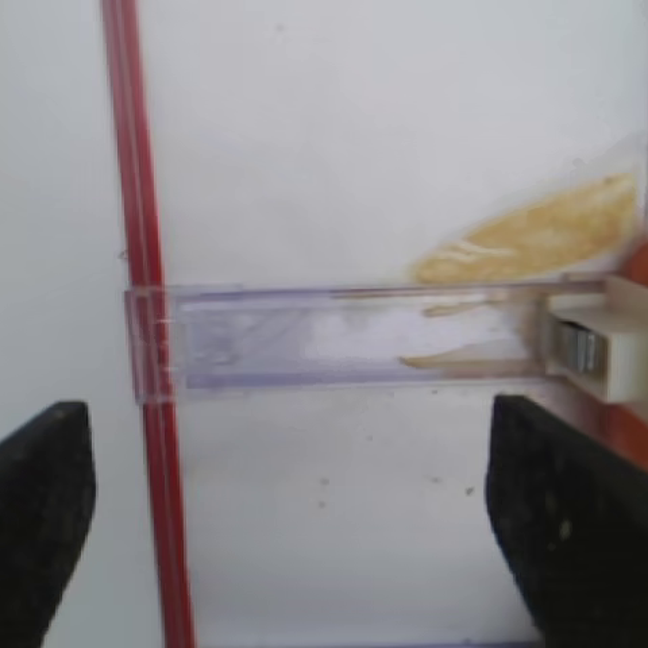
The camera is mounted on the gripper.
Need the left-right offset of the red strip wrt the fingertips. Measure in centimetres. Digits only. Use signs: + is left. +4.1
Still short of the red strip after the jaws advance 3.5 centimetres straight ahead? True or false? true
